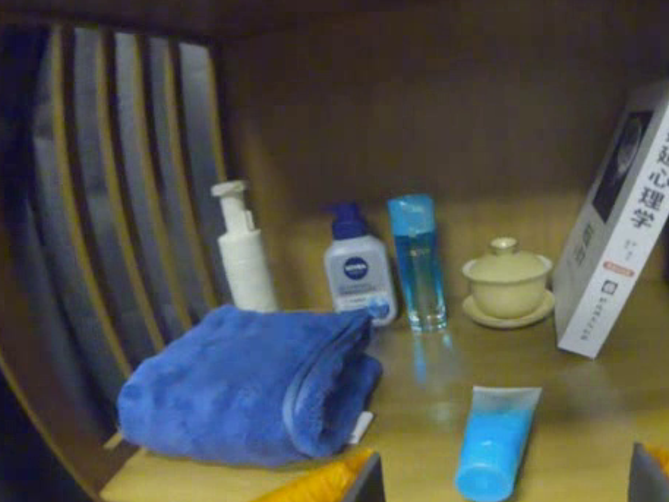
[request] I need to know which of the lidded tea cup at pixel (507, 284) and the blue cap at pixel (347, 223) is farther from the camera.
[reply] the blue cap
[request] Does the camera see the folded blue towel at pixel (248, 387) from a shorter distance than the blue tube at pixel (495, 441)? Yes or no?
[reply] no
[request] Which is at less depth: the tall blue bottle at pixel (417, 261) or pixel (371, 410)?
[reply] pixel (371, 410)
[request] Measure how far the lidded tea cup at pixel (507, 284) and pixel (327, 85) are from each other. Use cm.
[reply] approximately 30 centimetres
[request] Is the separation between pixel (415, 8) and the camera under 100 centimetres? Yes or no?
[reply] yes
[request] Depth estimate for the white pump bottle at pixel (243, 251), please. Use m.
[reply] approximately 0.45 metres
